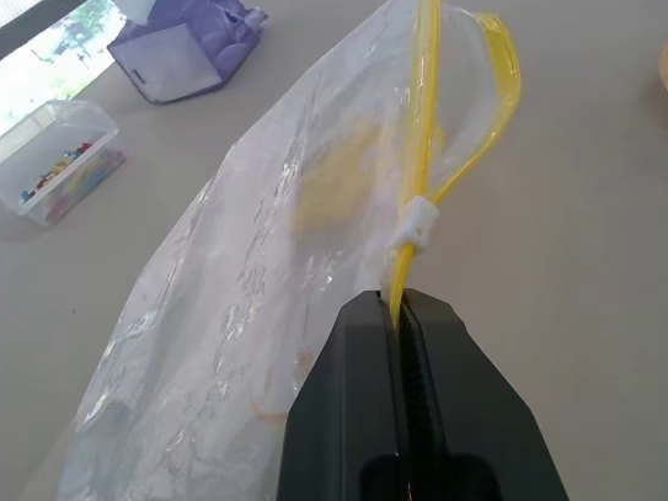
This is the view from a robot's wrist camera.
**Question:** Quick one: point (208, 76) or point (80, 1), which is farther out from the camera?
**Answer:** point (80, 1)

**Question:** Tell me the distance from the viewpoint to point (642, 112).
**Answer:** approximately 210 millimetres

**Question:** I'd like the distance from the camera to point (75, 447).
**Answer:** approximately 201 millimetres

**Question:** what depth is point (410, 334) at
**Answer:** approximately 77 millimetres

